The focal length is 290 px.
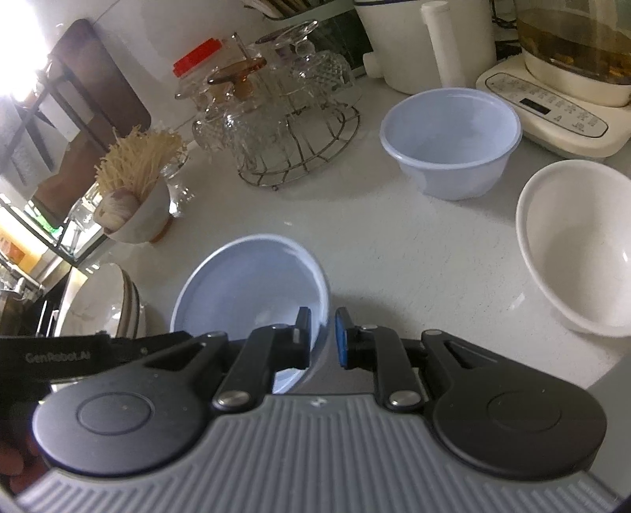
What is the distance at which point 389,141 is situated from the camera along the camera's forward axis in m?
0.220

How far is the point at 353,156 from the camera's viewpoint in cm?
29.7

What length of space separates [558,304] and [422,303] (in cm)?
9.2

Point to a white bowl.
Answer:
(580, 245)

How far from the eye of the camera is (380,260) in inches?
8.40

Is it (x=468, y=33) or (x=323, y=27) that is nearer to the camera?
(x=468, y=33)

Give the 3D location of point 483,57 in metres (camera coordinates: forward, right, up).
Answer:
(0.246, 0.187, 0.216)

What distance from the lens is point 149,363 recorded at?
67 millimetres

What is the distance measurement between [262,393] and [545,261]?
0.195 metres

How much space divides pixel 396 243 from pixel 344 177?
0.324 feet

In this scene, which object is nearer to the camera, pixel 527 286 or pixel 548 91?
pixel 527 286

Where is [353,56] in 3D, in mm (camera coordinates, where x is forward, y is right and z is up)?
(387, 52, 295)

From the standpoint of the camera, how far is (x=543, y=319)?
0.139 meters

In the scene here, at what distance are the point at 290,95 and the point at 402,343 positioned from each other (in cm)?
26.0

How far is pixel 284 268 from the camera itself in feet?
0.603

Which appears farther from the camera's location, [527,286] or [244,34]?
[244,34]

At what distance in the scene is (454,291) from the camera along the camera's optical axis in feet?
0.580

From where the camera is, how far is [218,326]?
0.186 meters
